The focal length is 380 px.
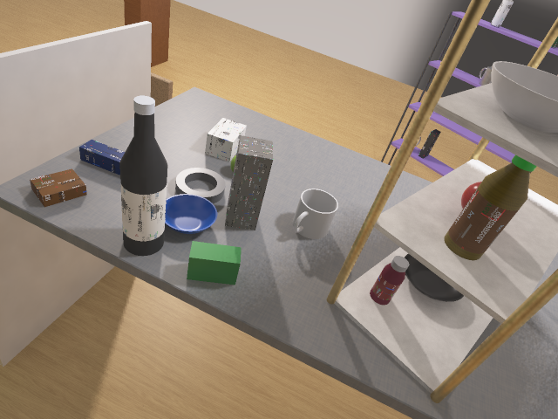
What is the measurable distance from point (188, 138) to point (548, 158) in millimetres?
876

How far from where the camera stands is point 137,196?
2.103ft

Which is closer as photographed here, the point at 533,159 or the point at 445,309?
the point at 533,159

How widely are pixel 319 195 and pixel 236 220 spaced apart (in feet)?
0.68

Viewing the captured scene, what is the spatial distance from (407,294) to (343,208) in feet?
0.94

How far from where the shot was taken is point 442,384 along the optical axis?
0.62m

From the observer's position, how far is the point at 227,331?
63.82 inches

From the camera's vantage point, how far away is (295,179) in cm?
105.0

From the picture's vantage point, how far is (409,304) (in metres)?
0.78

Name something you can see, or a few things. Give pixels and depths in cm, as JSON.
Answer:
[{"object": "bottle", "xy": [389, 280], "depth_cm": 71.9}, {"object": "mug", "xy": [311, 218], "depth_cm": 84.3}, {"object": "box", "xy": [57, 187], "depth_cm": 78.3}, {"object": "bowl", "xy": [189, 213], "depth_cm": 84.6}]

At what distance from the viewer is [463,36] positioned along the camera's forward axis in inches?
17.12

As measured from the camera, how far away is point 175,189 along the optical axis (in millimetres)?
900

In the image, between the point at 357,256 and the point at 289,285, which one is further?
the point at 289,285

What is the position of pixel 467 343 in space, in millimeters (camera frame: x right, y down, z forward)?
(361, 256, 734)

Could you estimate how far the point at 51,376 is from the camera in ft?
4.37

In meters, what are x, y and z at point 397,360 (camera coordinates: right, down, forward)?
(0.209, 0.267, 0.677)

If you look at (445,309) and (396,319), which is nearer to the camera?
(396,319)

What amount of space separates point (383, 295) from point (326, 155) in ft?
1.84
